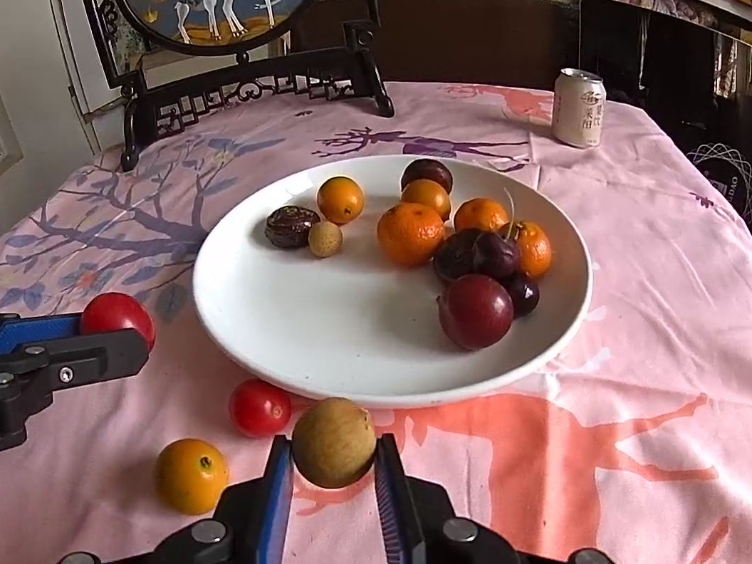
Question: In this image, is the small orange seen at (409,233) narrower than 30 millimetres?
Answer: no

